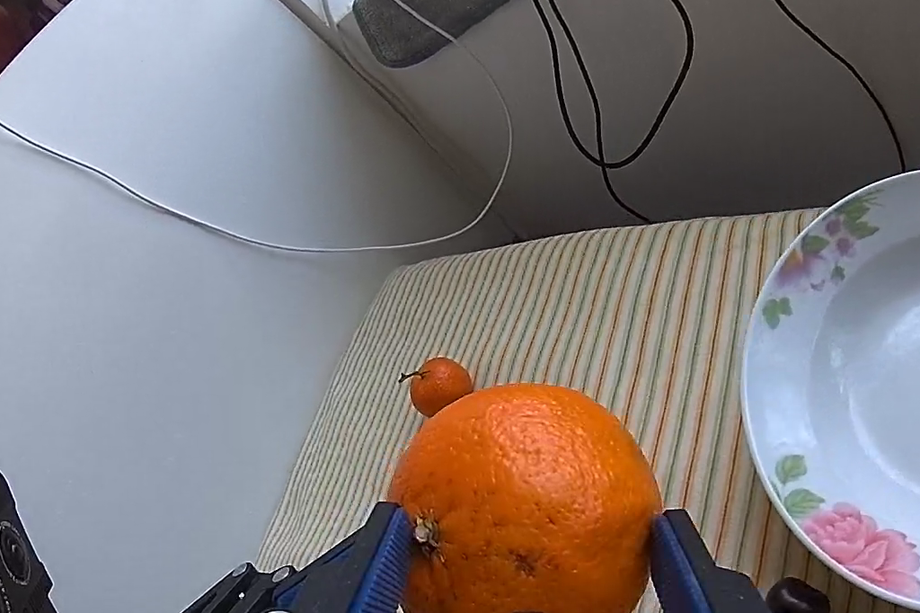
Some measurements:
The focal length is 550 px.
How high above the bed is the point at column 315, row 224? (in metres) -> around 0.081 m
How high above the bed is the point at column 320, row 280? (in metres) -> around 0.049 m
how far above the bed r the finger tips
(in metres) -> around 0.105 m
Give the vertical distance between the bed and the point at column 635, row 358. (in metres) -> around 0.000 m
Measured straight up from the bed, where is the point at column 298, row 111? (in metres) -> around 0.156 m
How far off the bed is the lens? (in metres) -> around 0.209 m
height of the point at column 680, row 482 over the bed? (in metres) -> around 0.000 m
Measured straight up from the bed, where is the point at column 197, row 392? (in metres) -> around 0.099 m
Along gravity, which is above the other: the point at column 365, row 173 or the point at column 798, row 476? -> the point at column 365, row 173
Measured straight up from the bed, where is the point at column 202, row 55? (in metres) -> around 0.260 m
